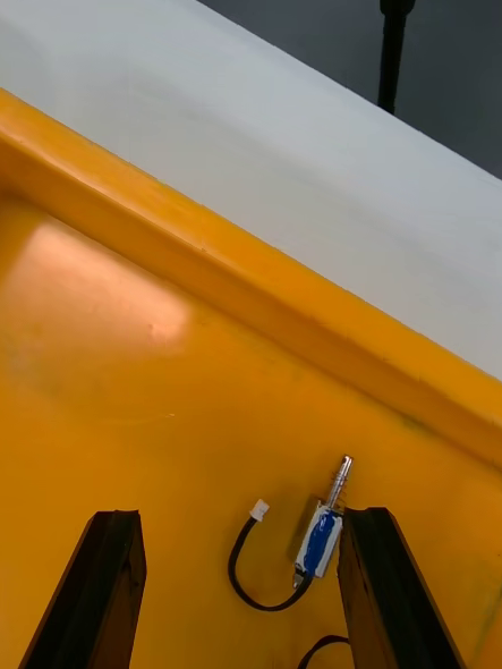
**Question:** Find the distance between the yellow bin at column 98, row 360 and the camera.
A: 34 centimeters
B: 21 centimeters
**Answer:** B

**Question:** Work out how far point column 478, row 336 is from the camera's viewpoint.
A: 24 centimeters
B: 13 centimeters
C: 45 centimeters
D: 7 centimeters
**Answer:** A

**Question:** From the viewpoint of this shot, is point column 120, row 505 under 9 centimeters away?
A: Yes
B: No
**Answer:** B

